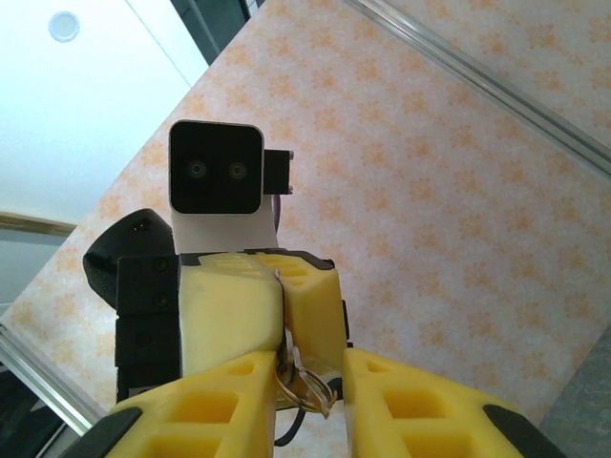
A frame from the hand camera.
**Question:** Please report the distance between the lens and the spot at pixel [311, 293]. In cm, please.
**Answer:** I'd say 10.2 cm.

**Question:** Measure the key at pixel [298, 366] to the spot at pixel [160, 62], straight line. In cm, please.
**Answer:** About 223.4 cm, straight-line.

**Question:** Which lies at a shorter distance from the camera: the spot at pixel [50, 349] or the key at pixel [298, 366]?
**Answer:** That would be the key at pixel [298, 366].

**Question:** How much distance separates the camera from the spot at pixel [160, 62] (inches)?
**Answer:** Approximately 77.9 in.

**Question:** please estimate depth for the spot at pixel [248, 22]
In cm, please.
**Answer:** Depth: 82.3 cm.

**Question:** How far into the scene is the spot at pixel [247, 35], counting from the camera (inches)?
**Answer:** 32.2 in, roughly.

